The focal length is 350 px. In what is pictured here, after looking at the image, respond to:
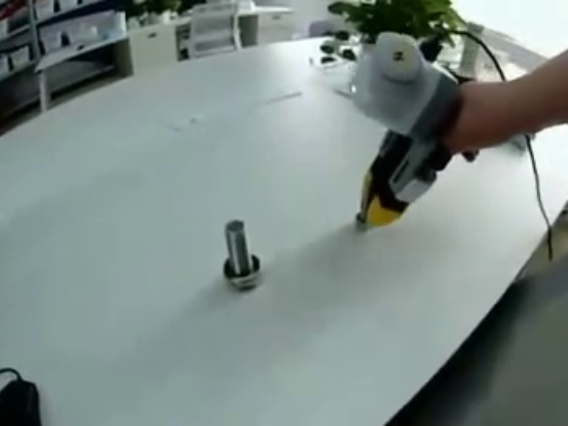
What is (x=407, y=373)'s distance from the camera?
248 millimetres

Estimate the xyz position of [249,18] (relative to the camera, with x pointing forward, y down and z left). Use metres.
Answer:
(3.125, -2.009, 0.386)

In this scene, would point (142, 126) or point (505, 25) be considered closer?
point (142, 126)

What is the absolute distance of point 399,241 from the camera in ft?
1.223

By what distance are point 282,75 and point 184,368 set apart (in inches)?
32.02

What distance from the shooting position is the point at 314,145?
551 mm

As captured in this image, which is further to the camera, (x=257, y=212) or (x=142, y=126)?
(x=142, y=126)

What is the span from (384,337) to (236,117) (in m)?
0.508

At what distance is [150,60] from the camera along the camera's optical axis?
2.847 metres

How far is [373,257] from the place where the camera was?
35.2cm

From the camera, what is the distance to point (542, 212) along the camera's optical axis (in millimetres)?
429

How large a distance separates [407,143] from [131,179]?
38.9 centimetres

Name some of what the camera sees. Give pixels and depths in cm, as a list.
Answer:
- white oval table (135, 165): 52.4 cm
- steel threaded stud (240, 254): 30.3 cm
- potted plant (404, 4): 86.2 cm

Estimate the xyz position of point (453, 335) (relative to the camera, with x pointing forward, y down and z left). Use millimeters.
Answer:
(274, 108, -155)

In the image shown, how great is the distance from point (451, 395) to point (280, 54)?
3.782ft

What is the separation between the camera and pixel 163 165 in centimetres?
51.6

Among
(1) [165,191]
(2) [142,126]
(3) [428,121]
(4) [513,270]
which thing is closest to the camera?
(3) [428,121]

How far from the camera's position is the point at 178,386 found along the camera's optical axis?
0.801 feet
